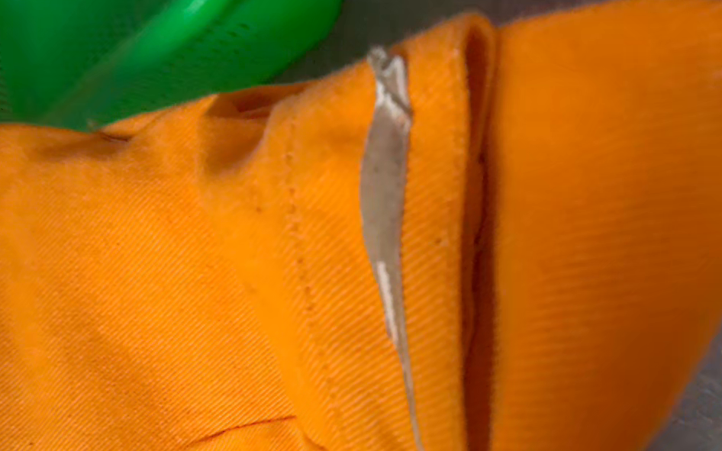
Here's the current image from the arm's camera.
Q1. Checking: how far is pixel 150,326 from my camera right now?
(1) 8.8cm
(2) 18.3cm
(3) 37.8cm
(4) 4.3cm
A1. 2

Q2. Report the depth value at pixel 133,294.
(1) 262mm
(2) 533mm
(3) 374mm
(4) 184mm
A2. 4

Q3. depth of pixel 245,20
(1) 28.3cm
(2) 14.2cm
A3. 1

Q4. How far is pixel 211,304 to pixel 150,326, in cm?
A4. 2.4cm

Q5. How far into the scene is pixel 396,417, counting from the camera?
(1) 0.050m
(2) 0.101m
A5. 2

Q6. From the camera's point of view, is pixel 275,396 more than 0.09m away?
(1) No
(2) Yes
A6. 2

